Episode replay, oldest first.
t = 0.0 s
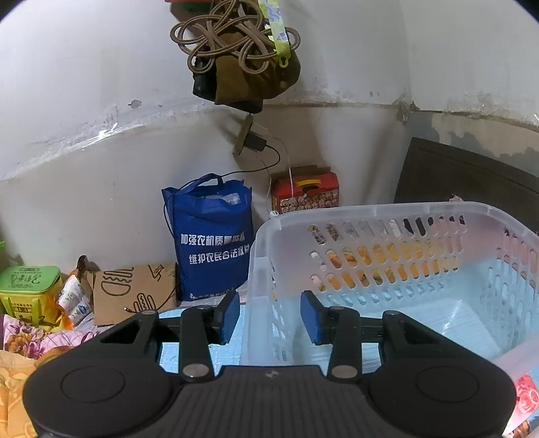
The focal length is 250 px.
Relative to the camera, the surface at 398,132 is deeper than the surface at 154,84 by 41.9 centimeters.
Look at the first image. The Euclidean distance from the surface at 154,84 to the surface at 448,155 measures 113.3 centimeters.
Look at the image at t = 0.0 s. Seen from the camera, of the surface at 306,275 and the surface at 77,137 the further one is the surface at 77,137.
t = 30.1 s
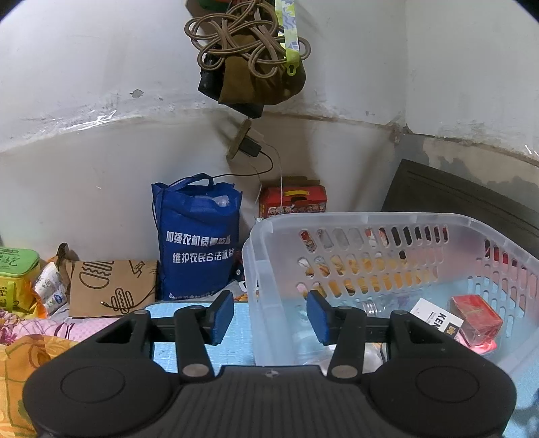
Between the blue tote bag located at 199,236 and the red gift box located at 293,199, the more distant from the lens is the red gift box.
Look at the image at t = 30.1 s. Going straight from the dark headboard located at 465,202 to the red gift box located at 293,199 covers 71.8 centimeters.
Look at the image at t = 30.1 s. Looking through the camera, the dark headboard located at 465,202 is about 78.6 centimeters away.
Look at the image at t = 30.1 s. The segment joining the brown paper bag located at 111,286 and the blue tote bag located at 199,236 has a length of 33.4 centimeters.
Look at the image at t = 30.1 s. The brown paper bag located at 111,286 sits 65.9 centimeters from the camera.
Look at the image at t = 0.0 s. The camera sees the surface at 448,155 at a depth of 83.3 centimeters.
